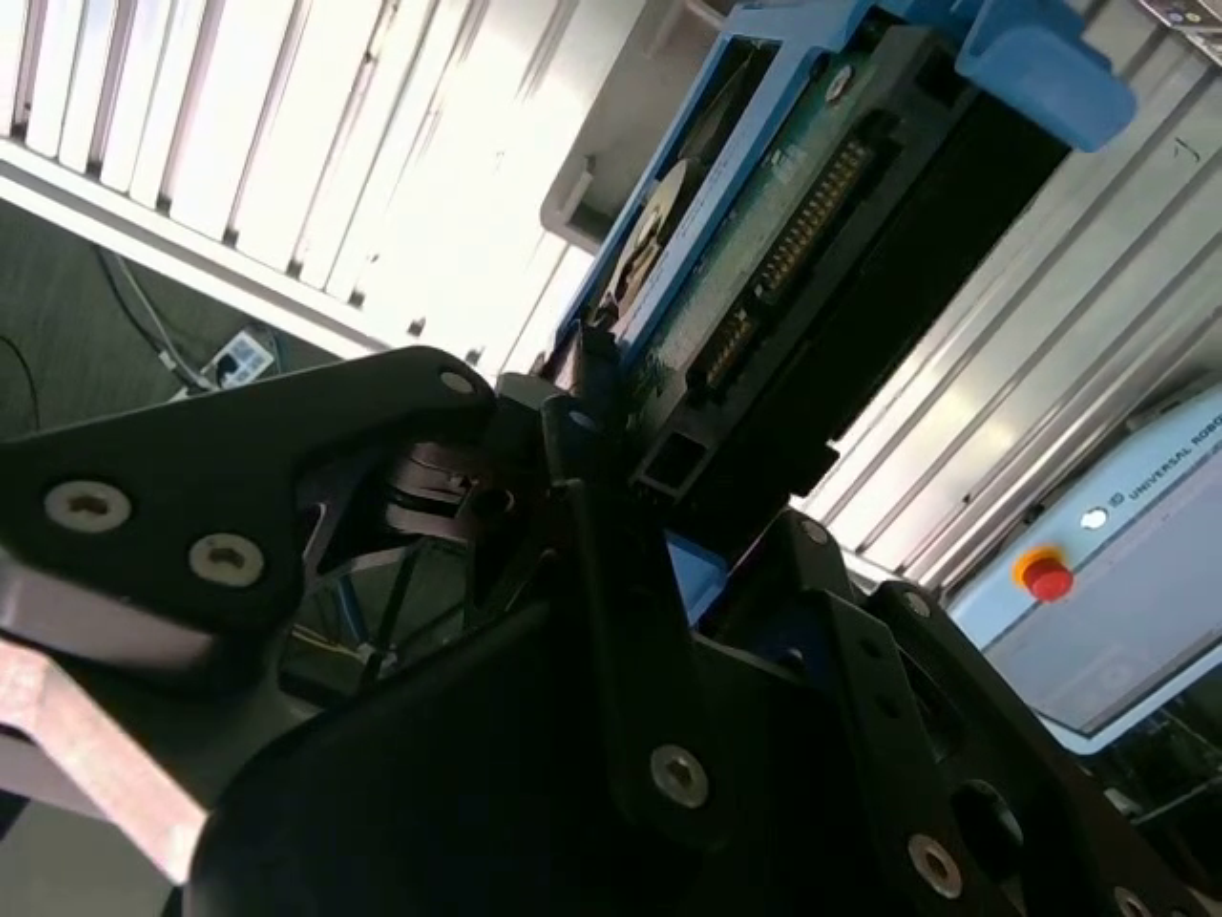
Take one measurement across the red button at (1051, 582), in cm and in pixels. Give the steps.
Real size: about 3.0 cm
Opposite edges: (1032, 562), (1064, 595)
Size in pixels = sqrt((1064 - 1032)^2 + (595 - 562)^2) = 46 px
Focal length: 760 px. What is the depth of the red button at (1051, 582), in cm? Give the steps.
Depth = focal length * real size / size in pixels = 760 * 3.0 / 46 = 49.6 cm
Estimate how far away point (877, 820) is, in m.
0.070
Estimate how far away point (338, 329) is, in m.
0.483
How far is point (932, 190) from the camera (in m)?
0.094
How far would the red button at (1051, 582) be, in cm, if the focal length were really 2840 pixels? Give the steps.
Depth = focal length * real size / size in pixels = 2840 * 3.0 / 46 = 185.2 cm
